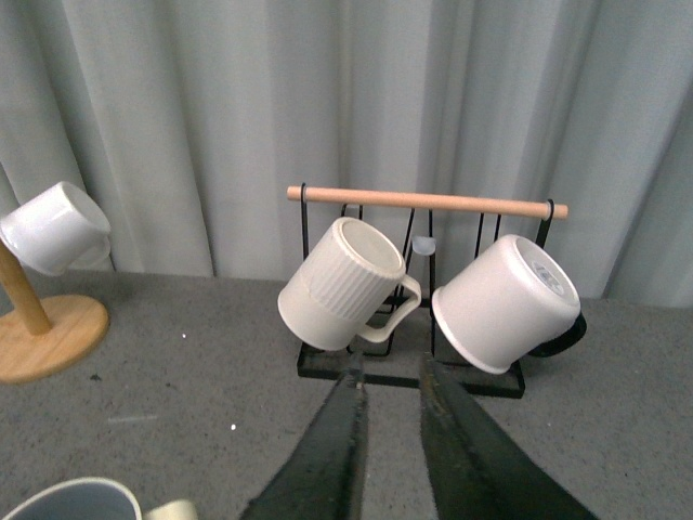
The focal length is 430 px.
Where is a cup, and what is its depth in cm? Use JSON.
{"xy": [354, 268], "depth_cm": 34.1}
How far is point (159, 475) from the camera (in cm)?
34.8
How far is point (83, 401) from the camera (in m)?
0.410
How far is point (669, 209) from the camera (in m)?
0.521
